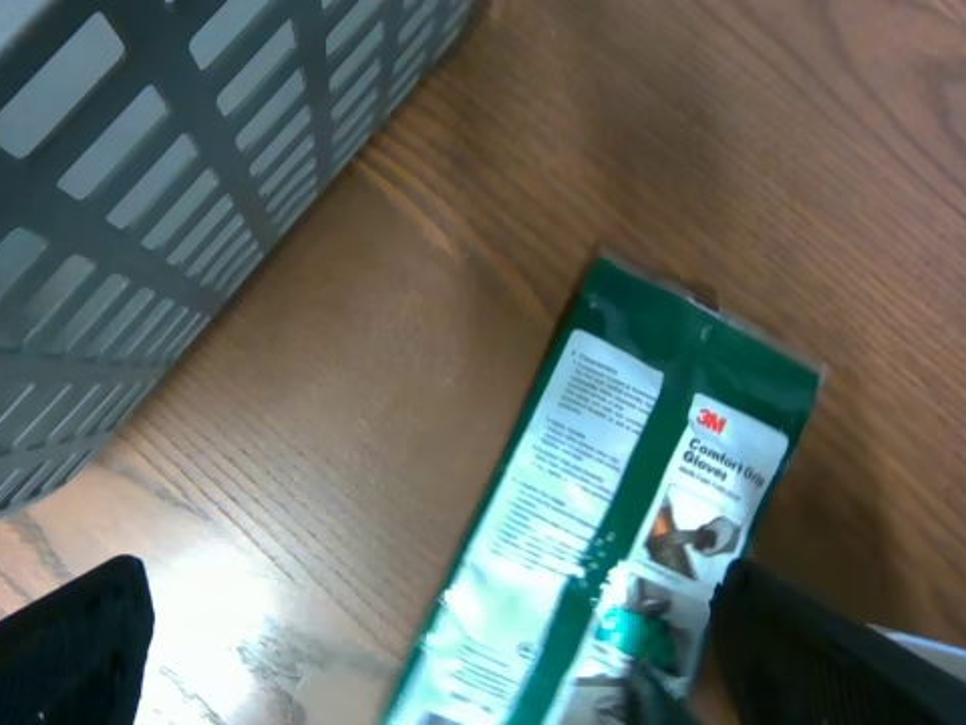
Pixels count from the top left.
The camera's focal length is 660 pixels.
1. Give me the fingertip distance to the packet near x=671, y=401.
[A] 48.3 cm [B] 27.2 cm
B
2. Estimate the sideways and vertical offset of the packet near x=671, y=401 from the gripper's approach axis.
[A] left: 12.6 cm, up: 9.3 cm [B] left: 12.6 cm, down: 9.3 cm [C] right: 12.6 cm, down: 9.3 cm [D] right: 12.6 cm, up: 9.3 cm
C
